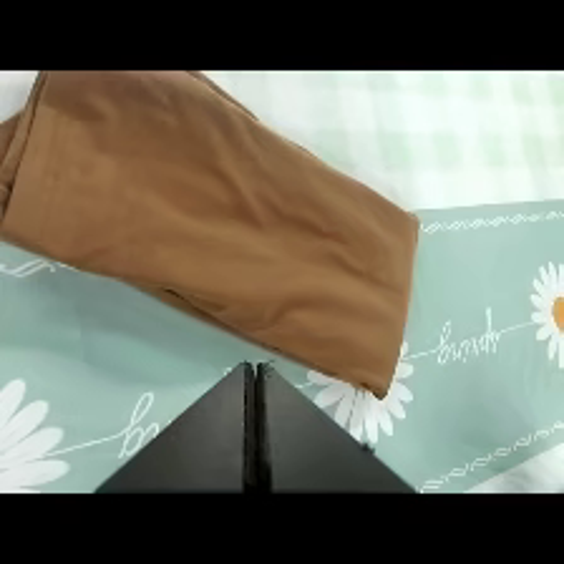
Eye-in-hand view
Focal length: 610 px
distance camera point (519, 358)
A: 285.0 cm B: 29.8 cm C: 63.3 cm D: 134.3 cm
C
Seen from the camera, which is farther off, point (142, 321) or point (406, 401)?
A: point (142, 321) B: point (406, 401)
B
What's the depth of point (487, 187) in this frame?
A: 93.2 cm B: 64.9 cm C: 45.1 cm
B
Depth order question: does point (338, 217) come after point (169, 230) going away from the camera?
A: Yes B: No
A
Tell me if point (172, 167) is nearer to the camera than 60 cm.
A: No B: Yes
B
